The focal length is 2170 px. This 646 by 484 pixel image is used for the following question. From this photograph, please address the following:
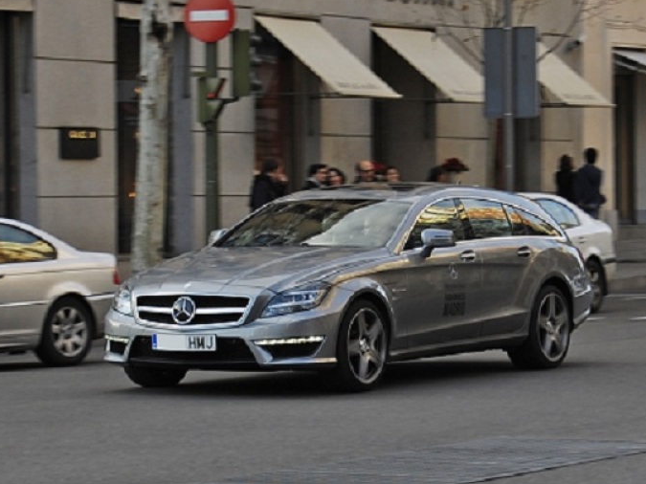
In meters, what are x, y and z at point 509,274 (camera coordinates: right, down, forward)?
(1.41, 0.24, 16.40)

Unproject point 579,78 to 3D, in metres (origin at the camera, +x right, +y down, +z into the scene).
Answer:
(4.58, -2.91, 38.72)

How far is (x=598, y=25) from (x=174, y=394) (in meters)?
26.8

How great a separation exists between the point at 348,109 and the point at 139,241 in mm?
10136

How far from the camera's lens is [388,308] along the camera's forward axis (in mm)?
15037

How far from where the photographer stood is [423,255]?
15.5 m

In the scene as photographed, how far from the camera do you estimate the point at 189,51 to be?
104ft

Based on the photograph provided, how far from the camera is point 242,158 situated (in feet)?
106

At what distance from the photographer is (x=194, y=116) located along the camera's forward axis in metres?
31.5

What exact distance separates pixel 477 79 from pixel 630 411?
2307 cm

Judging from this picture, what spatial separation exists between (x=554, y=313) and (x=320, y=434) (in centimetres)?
507

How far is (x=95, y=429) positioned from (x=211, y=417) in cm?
91

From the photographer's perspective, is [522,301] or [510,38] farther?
[510,38]

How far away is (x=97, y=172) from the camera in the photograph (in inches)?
1165

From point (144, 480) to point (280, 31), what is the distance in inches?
889

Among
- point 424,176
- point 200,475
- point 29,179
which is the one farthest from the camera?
point 424,176

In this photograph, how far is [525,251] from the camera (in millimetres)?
16666

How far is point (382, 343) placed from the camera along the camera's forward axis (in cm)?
1507

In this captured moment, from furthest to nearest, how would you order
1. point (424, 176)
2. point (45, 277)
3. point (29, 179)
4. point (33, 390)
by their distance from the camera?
point (424, 176)
point (29, 179)
point (45, 277)
point (33, 390)

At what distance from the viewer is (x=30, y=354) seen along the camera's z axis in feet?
69.9

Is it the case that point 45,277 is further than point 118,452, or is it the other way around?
point 45,277

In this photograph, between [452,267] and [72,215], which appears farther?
[72,215]

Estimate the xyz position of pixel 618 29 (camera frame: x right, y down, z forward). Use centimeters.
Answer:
(561, -404, 4114)
